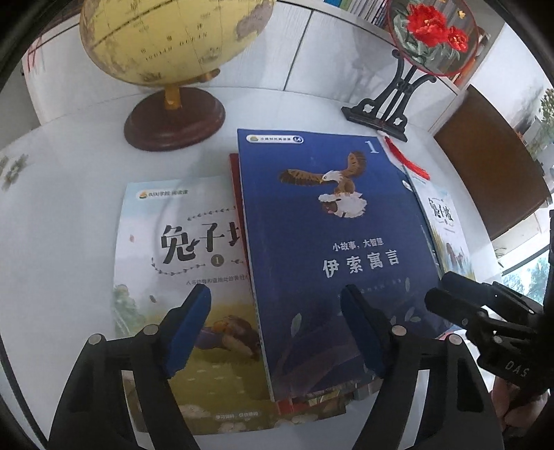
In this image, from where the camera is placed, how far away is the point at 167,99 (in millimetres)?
199

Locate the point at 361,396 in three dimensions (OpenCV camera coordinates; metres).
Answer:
(0.069, 0.132, 0.120)

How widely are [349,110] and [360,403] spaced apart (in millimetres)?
430

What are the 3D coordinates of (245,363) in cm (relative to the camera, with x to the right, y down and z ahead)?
(-2.1, 9.5, 13.0)

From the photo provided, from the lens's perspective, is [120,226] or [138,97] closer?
[120,226]

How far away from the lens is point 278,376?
0.102 meters

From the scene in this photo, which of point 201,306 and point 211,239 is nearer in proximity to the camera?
point 201,306

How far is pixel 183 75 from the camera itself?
0.138 metres

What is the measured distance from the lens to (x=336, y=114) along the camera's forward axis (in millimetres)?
332

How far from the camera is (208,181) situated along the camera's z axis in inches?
7.58

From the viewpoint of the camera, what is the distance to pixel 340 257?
14.4 cm

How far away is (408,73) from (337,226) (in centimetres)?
33.6

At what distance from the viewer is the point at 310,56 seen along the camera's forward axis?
0.270 metres

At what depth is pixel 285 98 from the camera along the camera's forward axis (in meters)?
0.314

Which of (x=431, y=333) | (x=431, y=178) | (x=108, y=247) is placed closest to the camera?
(x=431, y=333)

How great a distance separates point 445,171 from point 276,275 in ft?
1.668

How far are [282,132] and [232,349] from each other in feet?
0.654
